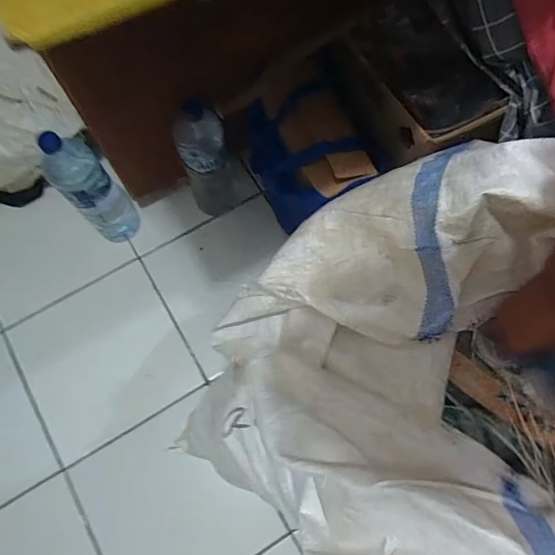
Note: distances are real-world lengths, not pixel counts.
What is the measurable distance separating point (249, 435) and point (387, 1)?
2.241ft

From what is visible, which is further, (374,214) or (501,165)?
(374,214)

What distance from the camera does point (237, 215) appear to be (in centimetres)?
97.6

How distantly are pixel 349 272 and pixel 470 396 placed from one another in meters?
0.241

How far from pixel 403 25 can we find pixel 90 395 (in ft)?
2.730

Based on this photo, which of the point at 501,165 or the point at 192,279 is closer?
the point at 501,165

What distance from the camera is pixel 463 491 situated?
408 millimetres

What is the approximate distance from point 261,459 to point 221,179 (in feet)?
1.788

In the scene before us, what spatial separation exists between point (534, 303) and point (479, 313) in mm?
102

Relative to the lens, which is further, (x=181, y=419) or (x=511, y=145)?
(x=181, y=419)

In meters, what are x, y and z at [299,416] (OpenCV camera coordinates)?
(0.024, 0.156, 0.505)

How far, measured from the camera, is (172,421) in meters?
0.850

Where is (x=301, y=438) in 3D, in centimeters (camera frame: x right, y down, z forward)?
(2.7, 17.6, 49.3)

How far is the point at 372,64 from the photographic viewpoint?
2.349 ft

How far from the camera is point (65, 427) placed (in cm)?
83.2

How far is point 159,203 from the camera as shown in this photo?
97.3 cm

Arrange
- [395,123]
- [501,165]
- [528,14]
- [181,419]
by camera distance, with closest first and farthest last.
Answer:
[501,165] < [528,14] < [395,123] < [181,419]

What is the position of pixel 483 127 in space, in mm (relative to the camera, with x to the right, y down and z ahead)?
(325, -237, 711)

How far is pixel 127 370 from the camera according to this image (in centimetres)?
86.3

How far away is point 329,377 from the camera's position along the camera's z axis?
551mm

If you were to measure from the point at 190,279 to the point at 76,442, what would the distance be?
0.369 metres

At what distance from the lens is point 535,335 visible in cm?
51.9

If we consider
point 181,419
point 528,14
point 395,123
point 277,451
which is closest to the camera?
point 277,451
